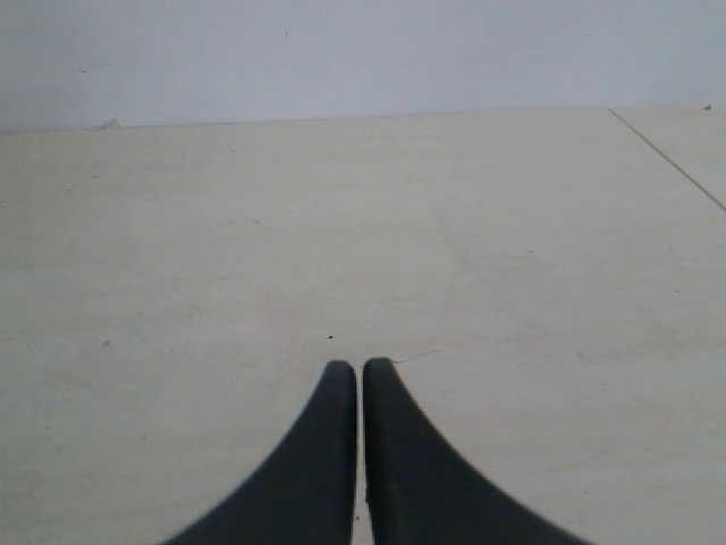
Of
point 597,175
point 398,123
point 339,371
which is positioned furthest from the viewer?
point 398,123

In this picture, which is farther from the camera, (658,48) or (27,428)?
(658,48)

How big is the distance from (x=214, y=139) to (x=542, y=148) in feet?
1.207

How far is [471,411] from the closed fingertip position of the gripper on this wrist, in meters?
0.225

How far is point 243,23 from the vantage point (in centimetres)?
61.6

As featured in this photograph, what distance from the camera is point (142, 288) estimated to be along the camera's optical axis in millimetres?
418

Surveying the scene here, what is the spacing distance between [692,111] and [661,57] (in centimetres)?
8.0

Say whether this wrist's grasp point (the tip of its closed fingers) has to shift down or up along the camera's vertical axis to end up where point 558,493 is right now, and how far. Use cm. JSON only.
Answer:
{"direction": "down", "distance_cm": 9.1}

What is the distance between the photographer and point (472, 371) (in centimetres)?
35.1

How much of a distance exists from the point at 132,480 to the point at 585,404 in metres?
0.255

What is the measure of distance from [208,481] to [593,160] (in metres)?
0.489

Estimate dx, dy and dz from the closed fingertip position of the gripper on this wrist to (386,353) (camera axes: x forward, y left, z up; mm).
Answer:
(243, -17, -36)

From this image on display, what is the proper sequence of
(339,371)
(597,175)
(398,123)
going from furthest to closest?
(398,123) > (597,175) > (339,371)

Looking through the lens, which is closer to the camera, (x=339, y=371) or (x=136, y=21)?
(x=339, y=371)

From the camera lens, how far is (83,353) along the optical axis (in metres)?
0.364

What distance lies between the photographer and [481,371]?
351 millimetres

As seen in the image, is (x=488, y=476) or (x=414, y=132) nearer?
(x=488, y=476)

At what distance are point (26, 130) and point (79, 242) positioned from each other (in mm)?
290

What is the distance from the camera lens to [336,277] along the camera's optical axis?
43.0 cm

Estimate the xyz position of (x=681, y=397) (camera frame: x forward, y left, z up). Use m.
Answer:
(0.335, -0.189, -0.088)

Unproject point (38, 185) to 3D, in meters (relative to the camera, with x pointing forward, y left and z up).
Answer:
(0.550, 0.315, 0.063)

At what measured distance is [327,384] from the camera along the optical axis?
10.2cm

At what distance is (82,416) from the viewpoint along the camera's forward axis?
0.325 meters

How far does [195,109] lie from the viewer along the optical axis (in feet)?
2.199

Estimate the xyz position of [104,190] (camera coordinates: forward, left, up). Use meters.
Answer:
(0.542, 0.247, 0.057)

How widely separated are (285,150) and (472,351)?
0.345 m

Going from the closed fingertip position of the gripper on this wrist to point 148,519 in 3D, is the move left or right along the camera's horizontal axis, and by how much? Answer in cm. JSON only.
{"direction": "left", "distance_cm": 10.3}
